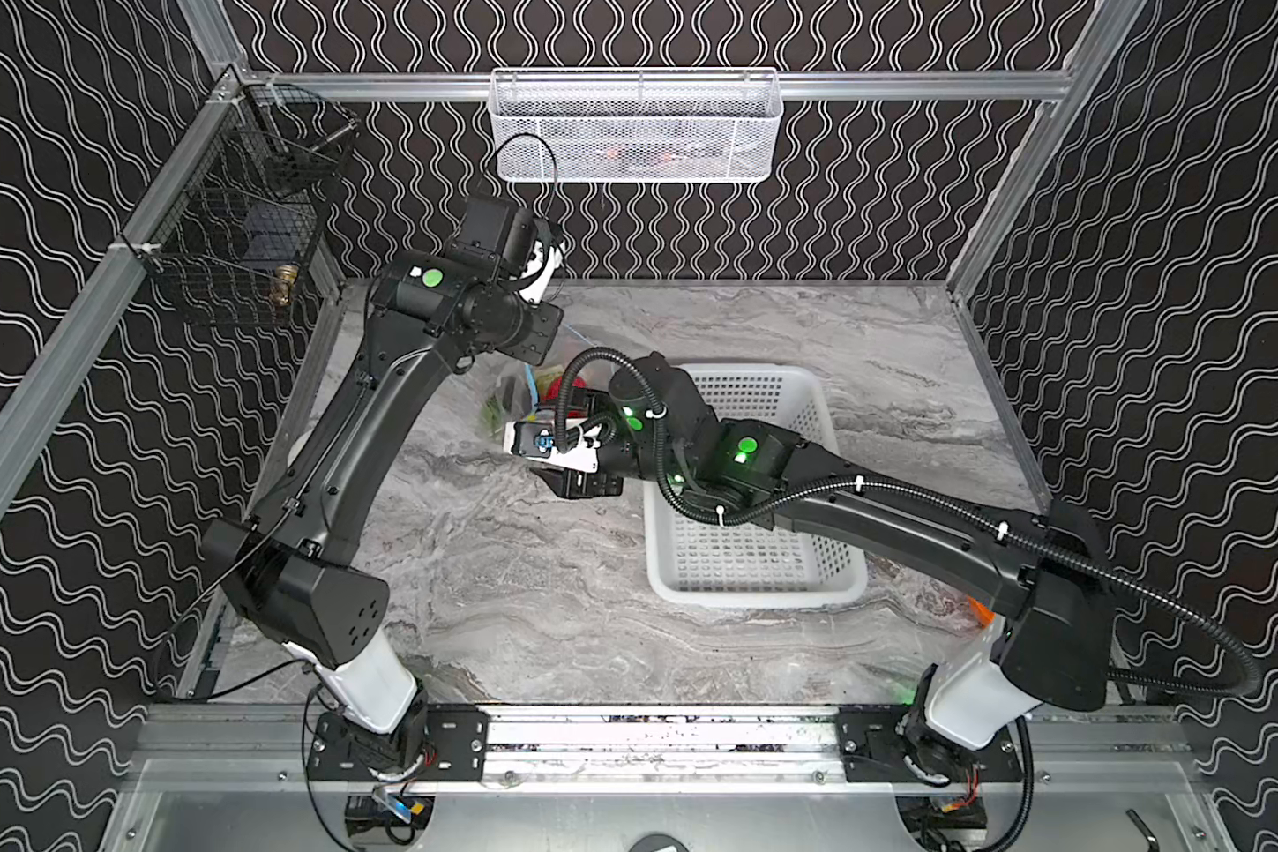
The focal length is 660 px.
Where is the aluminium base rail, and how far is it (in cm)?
(531, 752), 76.2 cm
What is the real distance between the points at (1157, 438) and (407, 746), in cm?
93.2
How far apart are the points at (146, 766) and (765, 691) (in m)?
0.718
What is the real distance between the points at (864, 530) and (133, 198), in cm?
83.9
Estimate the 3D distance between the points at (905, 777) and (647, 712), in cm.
29.3
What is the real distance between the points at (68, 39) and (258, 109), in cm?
29.9
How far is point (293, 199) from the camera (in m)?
0.945
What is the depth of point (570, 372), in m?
0.522
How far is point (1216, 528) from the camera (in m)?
0.716
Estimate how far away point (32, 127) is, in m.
0.616
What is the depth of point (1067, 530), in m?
0.445
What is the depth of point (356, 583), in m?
0.461
